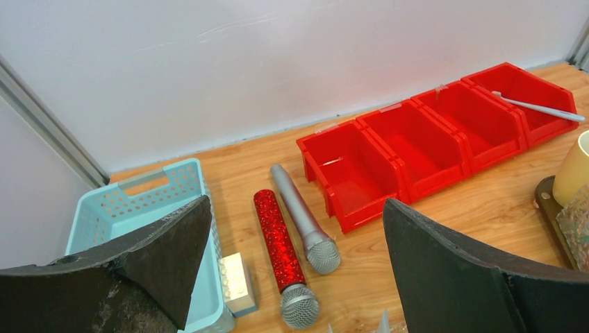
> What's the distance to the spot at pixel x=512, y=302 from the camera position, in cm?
About 6.1 centimeters.
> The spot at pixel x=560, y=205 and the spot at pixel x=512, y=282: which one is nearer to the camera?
The spot at pixel x=512, y=282.
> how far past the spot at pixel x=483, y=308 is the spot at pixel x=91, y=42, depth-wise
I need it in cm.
About 43.0 centimeters.
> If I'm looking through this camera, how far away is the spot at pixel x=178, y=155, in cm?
About 68.6 centimeters.
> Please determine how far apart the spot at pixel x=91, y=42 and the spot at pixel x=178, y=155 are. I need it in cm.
About 27.0 centimeters.
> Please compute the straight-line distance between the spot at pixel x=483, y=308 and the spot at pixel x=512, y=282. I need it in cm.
About 1.4 centimeters.
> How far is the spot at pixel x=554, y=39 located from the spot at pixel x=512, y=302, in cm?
About 93.1 centimeters.
